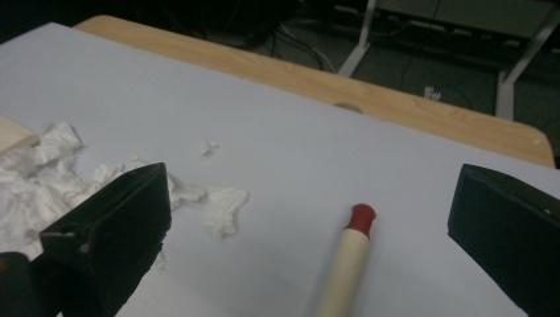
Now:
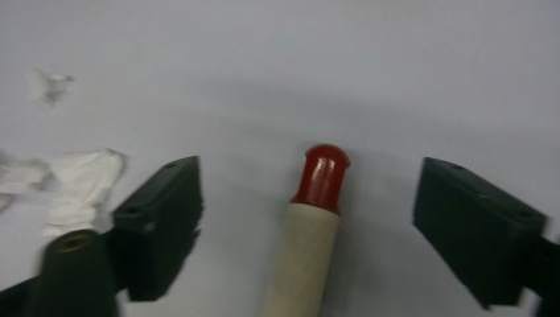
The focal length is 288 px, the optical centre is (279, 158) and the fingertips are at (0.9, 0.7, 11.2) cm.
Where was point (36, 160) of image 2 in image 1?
[196, 185]
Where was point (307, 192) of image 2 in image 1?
[353, 224]
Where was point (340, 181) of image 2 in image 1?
[370, 224]
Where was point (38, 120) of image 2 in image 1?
[200, 164]
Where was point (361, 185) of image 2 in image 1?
[379, 234]
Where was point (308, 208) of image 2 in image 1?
[354, 231]
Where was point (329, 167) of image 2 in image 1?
[365, 214]
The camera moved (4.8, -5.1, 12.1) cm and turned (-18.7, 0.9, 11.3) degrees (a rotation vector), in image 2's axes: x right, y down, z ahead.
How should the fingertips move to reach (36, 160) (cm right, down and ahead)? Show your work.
Match in image 1: (196, 185)
Lens distortion: small
With the camera's turn undone = (196, 185) rotated by (18.7, -0.9, -11.3) degrees = (188, 107)
Disparity in x = 188 − 36 = 152 px
Pixels from centre = 188 − 279 = -91 px
Depth = (focal length × move right − pixels from centre × move ahead) ÷ disparity = (288 × 4.8 − (-91) × 12.1) ÷ 152 = (1382.4 − (-1101.1)) ÷ 152 = 2483.5 ÷ 152 = 16.3 cm
Right of the camera = (x − centre x) × depth ÷ focal length = (36 − 279) × 16.3 ÷ 288 = -13.8 cm
Down from the camera = (y − centre y) × depth ÷ focal length = (160 − 158) × 16.3 ÷ 288 = 0.1 cm
Offset = (right, down, depth) − fingertips = (-13.8, 0.1, 16.3) − (0.9, 0.7, 11.2) = (-14.7, -0.6, 5.1) cm
If I closed now, would that point be between the fingertips? no
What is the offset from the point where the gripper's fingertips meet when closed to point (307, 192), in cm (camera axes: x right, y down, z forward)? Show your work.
Match in image 1: (353, 224)
Lens distortion: small
With the camera's turn undone = (353, 224) rotated by (18.7, -0.9, -11.3) degrees = (349, 114)
Disparity in y = 114 − 192 = -78 px
Pixels from centre = 114 − 158 = -44 px
Depth = (focal length × move down − pixels from centre × move ahead) ÷ disparity = (288 × (-5.1) − (-44) × 12.1) ÷ (-78) = (-1468.8 − (-532.4)) ÷ (-78) = -936.4 ÷ (-78) = 12.0 cm
Right of the camera = (x − centre x) × depth ÷ focal length = (307 − 279) × 12.0 ÷ 288 = 1.2 cm
Down from the camera = (y − centre y) × depth ÷ focal length = (192 − 158) × 12.0 ÷ 288 = 1.4 cm
Offset = (right, down, depth) − fingertips = (1.2, 1.4, 12.0) − (0.9, 0.7, 11.2) = (0.3, 0.7, 0.8) cm
If I closed now, would that point be between the fingertips? yes
